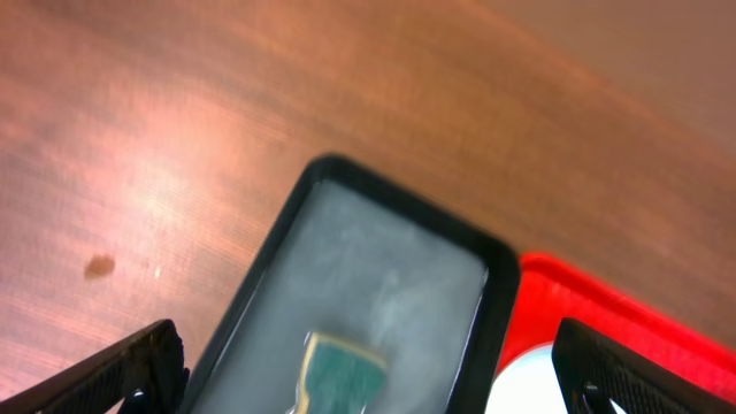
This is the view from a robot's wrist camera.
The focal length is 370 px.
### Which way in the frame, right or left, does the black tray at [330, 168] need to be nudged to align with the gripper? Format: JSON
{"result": "right"}

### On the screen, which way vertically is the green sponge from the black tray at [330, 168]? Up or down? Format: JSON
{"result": "down"}

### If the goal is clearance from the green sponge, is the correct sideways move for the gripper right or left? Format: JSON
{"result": "right"}

